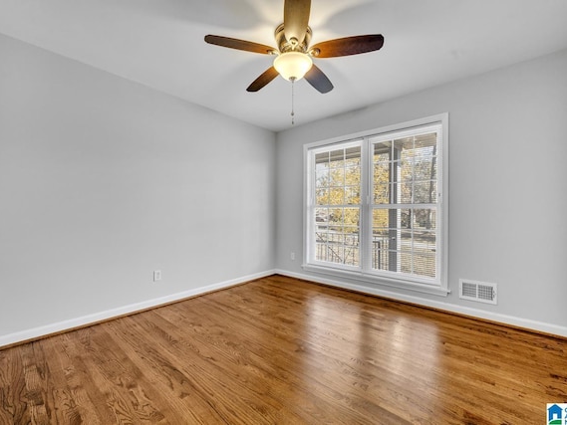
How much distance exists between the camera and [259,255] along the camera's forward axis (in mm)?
4594

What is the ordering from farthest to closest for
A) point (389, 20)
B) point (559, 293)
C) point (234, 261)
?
point (234, 261) → point (559, 293) → point (389, 20)

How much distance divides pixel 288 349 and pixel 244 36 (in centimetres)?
260

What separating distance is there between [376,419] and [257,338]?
1.19 metres

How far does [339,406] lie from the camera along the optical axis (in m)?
1.58

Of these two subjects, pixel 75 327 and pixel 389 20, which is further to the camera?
pixel 75 327

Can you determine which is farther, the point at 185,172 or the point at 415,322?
the point at 185,172

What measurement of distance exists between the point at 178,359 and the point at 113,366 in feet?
1.49

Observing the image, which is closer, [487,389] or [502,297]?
[487,389]

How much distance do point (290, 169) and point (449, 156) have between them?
7.87ft

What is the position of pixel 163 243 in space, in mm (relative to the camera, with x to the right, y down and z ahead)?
(-1446, 374, 3315)

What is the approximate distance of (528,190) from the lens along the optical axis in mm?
2606

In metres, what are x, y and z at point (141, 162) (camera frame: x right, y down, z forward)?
(-1.60, -0.56, 3.11)

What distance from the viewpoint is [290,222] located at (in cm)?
469

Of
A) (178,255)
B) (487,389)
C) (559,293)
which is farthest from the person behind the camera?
(178,255)

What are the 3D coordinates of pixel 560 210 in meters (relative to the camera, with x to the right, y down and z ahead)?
(2.49, -0.02, 2.46)

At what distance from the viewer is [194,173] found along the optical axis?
11.9 ft

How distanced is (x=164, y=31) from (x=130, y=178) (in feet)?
5.05

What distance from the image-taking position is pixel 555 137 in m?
2.48

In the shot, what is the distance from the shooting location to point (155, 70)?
281 centimetres

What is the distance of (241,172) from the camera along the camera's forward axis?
4.28 metres

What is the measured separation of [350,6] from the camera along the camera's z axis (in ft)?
6.33

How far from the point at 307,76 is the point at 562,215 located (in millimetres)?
2589
